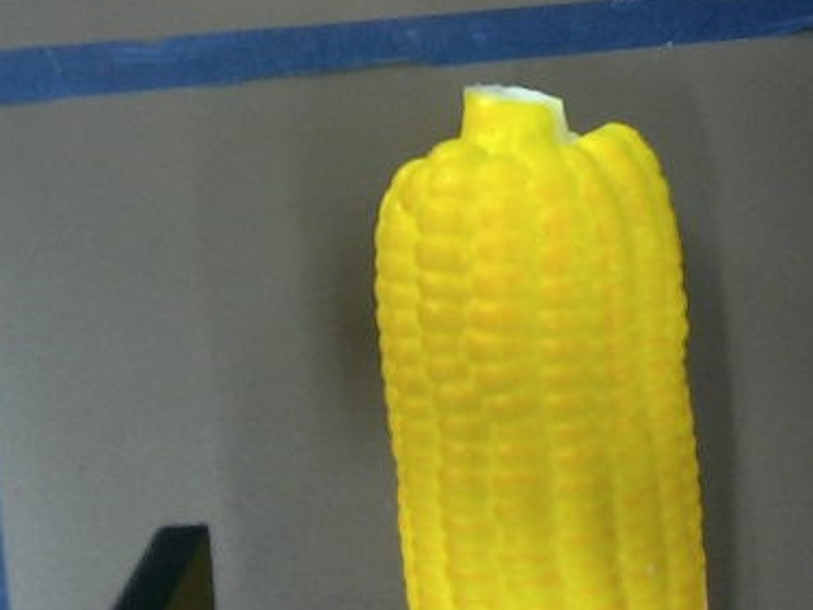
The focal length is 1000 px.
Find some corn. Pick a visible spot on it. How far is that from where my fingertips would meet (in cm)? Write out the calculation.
Where the fingertips would meet: pixel (511, 544), depth ≈ 16.0 cm
Corn: pixel (530, 299), depth ≈ 15.0 cm
Forward = object depth − fingertip depth = 15.0 − 16.0 = -1.0 cm
Right of the fingertips ≈ 0.2 cm
Down from the fingertips ≈ -4.0 cm
Total distance = √(forward² + right² + down²) = √((-1.0)² + 0.2² + (-4.0)²) = 4.1 cm
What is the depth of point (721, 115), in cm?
19.3
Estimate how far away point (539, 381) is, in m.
0.150
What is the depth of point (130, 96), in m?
0.184
